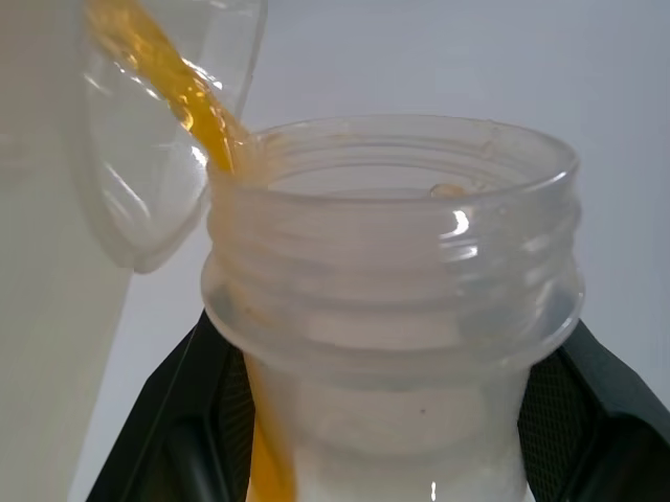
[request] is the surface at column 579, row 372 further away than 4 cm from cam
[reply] Yes.
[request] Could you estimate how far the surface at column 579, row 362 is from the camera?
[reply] About 6.6 cm.
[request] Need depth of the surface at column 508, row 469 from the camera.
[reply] About 7.7 cm.
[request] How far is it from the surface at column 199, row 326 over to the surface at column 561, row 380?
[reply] About 6.2 cm.
